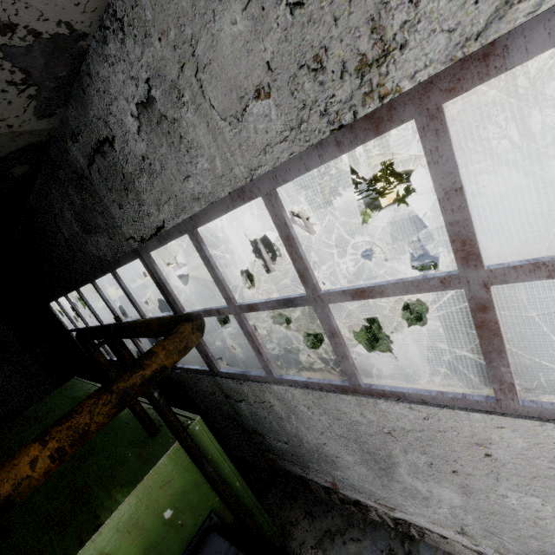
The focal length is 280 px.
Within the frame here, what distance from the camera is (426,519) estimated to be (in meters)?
3.48

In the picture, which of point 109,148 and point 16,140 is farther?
point 16,140

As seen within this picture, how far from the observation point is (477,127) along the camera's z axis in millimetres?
4883

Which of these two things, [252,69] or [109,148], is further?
[109,148]

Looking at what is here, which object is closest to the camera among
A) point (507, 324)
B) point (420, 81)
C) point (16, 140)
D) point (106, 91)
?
point (420, 81)

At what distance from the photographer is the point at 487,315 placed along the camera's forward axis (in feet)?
6.38

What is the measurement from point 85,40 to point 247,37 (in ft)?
6.03

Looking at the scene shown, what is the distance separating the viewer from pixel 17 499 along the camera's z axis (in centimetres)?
82

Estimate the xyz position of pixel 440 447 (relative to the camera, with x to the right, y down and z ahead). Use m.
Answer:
(1.61, 1.69, 2.75)

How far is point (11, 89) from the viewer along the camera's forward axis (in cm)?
273

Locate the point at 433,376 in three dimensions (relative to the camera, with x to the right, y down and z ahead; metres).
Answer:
(2.63, 1.68, 4.68)

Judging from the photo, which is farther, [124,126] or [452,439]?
[124,126]

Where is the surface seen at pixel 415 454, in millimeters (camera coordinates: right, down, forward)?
(1494, 1916, 2998)

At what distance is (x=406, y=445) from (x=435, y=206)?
58.4 ft

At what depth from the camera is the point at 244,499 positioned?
142 inches

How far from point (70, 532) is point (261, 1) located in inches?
180

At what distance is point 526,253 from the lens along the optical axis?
28.6 ft

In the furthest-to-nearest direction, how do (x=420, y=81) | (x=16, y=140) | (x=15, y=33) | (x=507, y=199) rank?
(x=507, y=199)
(x=16, y=140)
(x=15, y=33)
(x=420, y=81)

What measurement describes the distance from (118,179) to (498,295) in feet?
30.2

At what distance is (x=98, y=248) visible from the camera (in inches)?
191

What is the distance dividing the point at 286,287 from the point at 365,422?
13.0 meters

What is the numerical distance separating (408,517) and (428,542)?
18.1 inches

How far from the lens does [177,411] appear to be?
3.63 m
